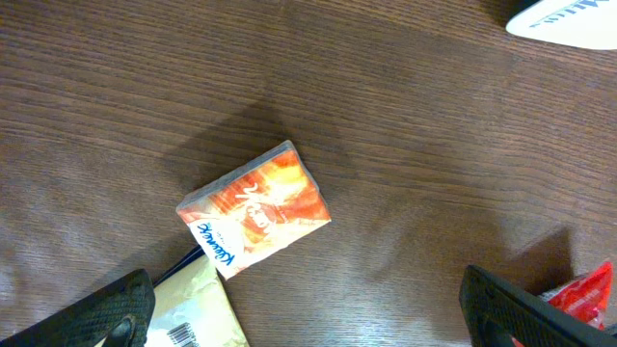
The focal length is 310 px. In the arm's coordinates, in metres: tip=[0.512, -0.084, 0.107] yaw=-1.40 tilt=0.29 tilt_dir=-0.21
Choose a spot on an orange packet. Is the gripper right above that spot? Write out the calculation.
Orange packet: pixel (257, 208)
Going straight down, the gripper lands at: (291, 206)
Error right in the image ~ -0.018 m
Error up in the image ~ 0.000 m
Image right, in the arm's axes = (cos(yaw), sin(yaw)) = (cos(-1.40), sin(-1.40)) = (0.170, -0.985)
Image up, in the arm's axes = (-sin(yaw), cos(yaw)) = (0.985, 0.170)
Move = error right * image right + error up * image up = -0.018 * (0.170, -0.985) + 0.000 * (0.985, 0.170) = (-0.003, 0.018) m
New position = tip + move = (0.512, -0.084) + (-0.003, 0.018) = (0.509, -0.066) m
Distance to move = sqrt((-0.003)**2 + 0.018**2) = 0.018 m
Lined up (within 0.02 m)? 0.018 < 0.02, so yes
